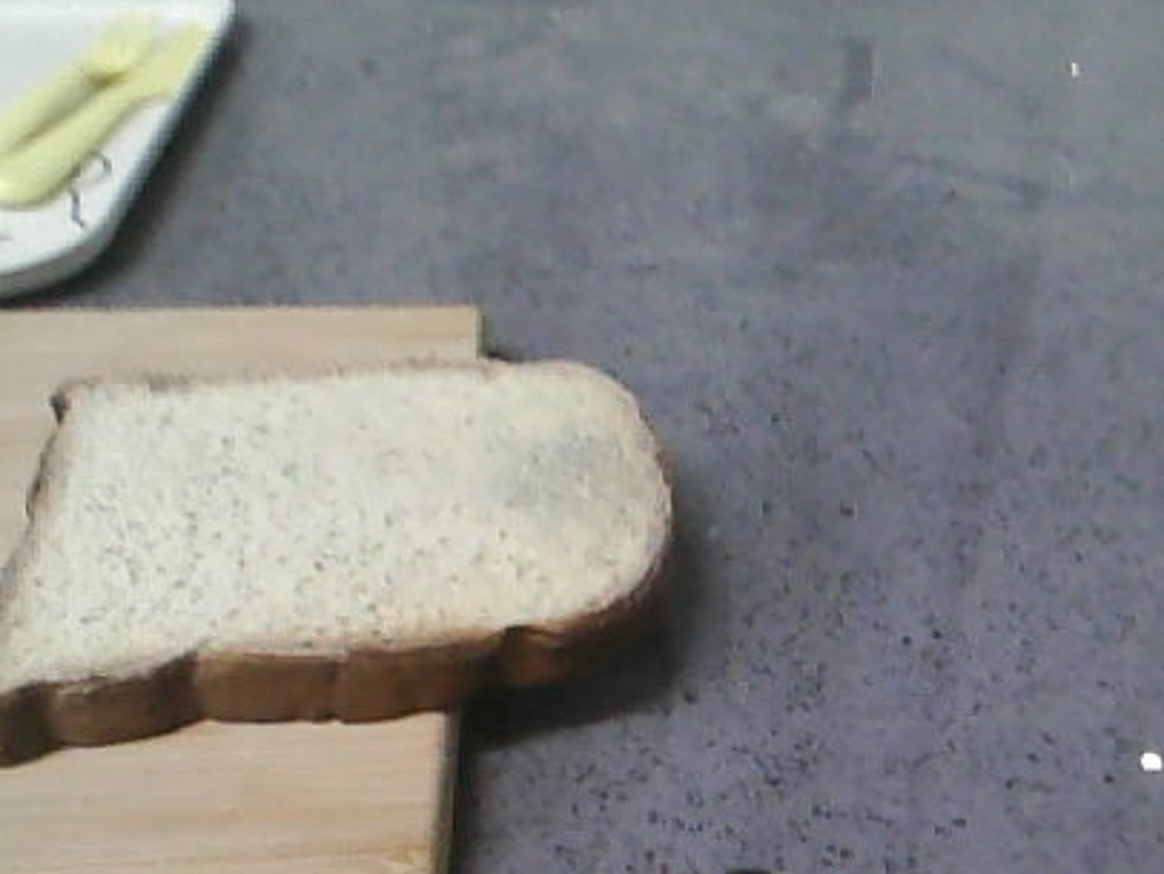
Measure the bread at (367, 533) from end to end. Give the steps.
Physical size: about 13.7 cm
Edge pixels: (2, 578), (668, 497)
Size in the image = sqrt((668 - 2)^2 + (578 - 497)^2) = 671 px
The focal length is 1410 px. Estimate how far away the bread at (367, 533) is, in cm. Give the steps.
Distance from the camera = focal length * physical size / size in the image = 1410 * 13.7 / 671 = 28.8 cm
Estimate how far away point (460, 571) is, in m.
0.289
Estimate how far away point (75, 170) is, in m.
0.484
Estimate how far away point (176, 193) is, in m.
0.485
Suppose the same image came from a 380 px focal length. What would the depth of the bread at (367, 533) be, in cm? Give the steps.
Distance from the camera = focal length * physical size / size in the image = 380 * 13.7 / 671 = 7.8 cm
